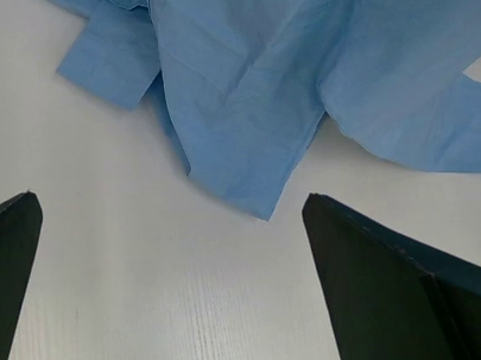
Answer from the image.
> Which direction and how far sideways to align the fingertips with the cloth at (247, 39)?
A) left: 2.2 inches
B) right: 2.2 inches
B)
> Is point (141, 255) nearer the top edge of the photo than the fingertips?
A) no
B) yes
A)
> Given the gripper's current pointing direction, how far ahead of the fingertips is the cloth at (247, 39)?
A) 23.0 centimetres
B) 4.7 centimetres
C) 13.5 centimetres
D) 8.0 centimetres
A)
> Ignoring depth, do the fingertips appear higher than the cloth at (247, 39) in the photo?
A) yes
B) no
B)
